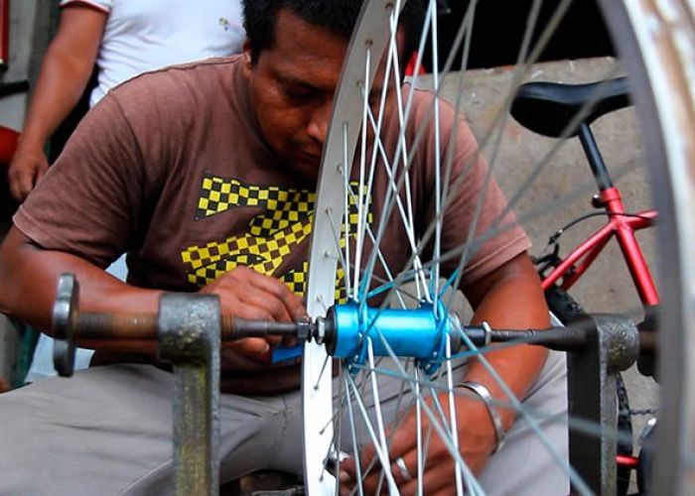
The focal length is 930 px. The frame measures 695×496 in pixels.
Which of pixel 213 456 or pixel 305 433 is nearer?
pixel 213 456

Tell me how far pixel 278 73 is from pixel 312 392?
1.20ft

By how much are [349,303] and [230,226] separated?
0.29 metres

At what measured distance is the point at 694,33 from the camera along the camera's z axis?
1.33 ft

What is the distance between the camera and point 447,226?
121cm

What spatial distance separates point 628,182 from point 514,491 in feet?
3.29

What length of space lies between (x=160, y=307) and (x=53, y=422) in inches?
15.9

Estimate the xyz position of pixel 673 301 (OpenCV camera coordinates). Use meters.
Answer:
(0.13, 0.02, 0.37)

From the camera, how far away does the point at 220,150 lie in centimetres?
114

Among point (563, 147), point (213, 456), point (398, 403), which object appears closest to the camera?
point (213, 456)

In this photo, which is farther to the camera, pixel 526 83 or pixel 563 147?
pixel 563 147

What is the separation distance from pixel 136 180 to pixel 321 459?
392mm

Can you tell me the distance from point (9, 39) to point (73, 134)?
3.61ft

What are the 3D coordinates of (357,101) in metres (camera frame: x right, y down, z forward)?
(0.01, -0.16, 1.00)

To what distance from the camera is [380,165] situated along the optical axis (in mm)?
1167

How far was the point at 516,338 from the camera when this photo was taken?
31.5 inches

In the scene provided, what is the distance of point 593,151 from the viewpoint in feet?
5.12

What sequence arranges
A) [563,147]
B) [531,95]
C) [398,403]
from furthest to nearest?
[563,147]
[531,95]
[398,403]

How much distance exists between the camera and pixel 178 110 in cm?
113

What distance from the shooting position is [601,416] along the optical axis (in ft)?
2.55

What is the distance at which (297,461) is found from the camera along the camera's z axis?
1.24 metres

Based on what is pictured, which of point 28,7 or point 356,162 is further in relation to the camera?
point 28,7

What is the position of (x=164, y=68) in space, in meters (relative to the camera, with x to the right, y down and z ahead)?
(-0.24, -0.23, 1.19)
